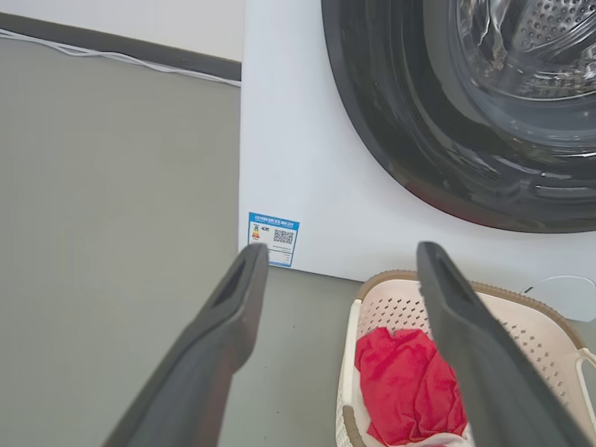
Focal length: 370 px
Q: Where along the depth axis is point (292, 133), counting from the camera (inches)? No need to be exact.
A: 16 in.
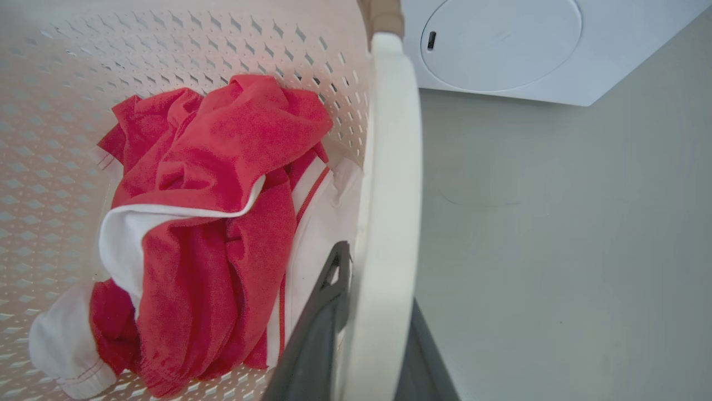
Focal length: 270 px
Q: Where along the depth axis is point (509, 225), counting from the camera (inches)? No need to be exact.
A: 8 in.
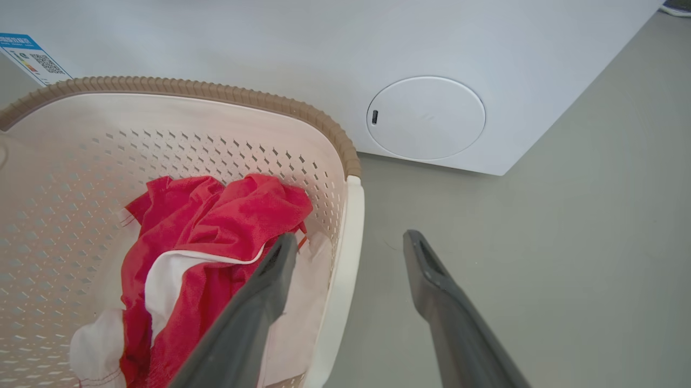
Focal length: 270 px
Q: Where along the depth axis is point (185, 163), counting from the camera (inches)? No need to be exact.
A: 11 in.
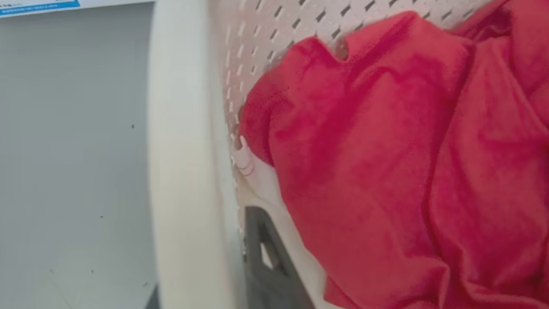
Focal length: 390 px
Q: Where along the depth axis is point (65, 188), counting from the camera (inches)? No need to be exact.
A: 8 in.
